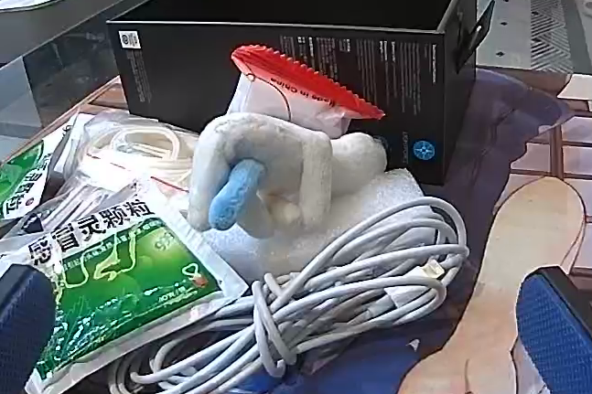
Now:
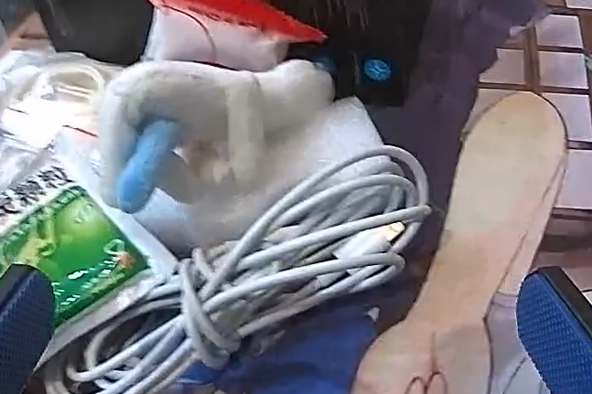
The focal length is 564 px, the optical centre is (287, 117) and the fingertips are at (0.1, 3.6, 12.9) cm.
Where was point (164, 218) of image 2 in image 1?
[236, 251]
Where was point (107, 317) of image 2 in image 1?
[176, 328]
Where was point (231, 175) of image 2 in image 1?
[300, 218]
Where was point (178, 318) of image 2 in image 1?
[243, 331]
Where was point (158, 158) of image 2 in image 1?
[247, 188]
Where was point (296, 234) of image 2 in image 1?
[355, 263]
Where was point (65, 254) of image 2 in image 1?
[144, 272]
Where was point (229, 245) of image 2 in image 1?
[294, 274]
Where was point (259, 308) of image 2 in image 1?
[315, 331]
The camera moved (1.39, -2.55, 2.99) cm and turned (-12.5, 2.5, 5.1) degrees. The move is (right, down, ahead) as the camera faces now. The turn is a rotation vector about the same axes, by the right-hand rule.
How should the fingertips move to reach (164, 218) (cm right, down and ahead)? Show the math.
Match in image 1: (236, 251)
Lens distortion: small
Without the rotation = (236, 251) rotated by (12.5, -2.5, -5.1) degrees = (219, 131)
Disparity in y = 131 − 218 = -87 px
Pixels from centre = 131 − 117 = 14 px
Depth = (focal length × move down − pixels from centre × move ahead) / disparity = (564 × (-2.55) − 14 × 2.99) / (-87) = (-1438.2 − 41.86) / (-87) = -1480.06 / (-87) = 17.0 cm
Right of the camera = (x − centre x) × depth / focal length = (164 − 287) × 17.0 / 564 = -3.7 cm
Down from the camera = (y − centre y) × depth / focal length = (218 − 117) × 17.0 / 564 = 3.0 cm
Offset = (right, down, depth) − fingertips = (-3.7, 3.0, 17.0) − (0.1, 3.6, 12.9) = (-3.8, -0.6, 4.1) cm
Between the fingers? no
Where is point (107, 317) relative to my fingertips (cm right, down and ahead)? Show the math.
Match in image 1: (176, 328)
Lens distortion: large, but it has little effect on this depth
Without the rotation = (176, 328) rotated by (12.5, -2.5, -5.1) degrees = (170, 207)
Disparity in y = 207 − 317 = -110 px
Pixels from centre = 207 − 117 = 90 px
Depth = (focal length × move down − pixels from centre × move ahead) / disparity = (564 × (-2.55) − 90 × 2.99) / (-110) = (-1438.2 − 269.1) / (-110) = -1707.3 / (-110) = 15.5 cm
Right of the camera ≈ -5.4 cm
Down from the camera ≈ 6.0 cm
Offset = (right, down, depth) − fingertips = (-5.4, 6.0, 15.5) − (0.1, 3.6, 12.9) = (-5.5, 2.4, 2.6) cm
Between the fingers? no
